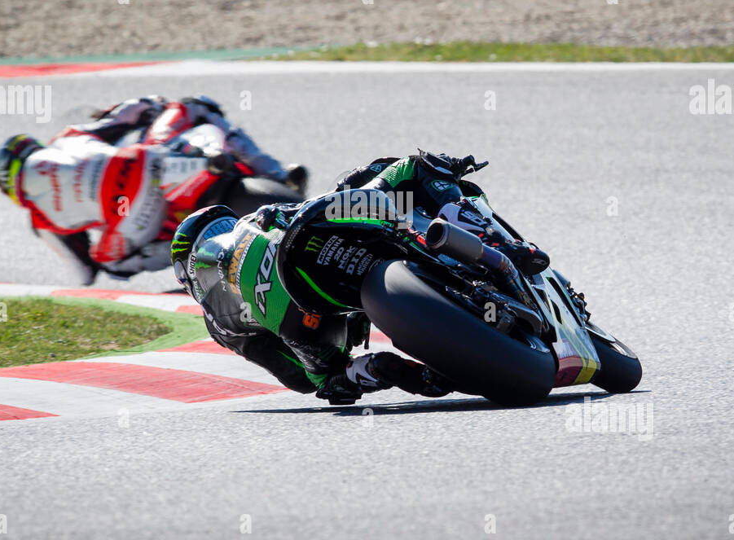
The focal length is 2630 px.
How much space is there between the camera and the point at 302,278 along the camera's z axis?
28.6 feet

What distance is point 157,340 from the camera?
12.5m

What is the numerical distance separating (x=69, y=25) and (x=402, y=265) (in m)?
21.8

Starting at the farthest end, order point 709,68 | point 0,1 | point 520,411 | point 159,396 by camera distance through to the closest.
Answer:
point 0,1 → point 709,68 → point 159,396 → point 520,411

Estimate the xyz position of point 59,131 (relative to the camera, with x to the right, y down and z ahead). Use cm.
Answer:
(-243, -109, 2073)

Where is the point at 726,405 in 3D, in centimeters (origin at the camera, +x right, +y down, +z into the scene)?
(117, 44, 854)

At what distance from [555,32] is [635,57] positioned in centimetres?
276

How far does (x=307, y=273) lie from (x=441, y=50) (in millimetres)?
16774

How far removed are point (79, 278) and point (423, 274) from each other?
6527 millimetres

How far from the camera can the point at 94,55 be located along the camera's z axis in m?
26.9

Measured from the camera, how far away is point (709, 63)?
22.9 m

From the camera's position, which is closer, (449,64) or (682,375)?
(682,375)

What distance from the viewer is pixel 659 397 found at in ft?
29.4

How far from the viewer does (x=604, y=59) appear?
939 inches

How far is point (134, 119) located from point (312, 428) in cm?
621

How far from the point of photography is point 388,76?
75.4ft

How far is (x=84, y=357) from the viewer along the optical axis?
1174 centimetres

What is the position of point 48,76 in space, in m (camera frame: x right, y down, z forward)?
(-2.92, -1.77, 24.08)

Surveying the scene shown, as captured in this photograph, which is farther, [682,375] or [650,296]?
[650,296]

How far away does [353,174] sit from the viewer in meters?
9.33

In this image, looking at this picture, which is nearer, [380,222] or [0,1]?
[380,222]

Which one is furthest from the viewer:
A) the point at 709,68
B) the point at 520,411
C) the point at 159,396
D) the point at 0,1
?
the point at 0,1

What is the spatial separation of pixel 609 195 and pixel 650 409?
26.6 feet
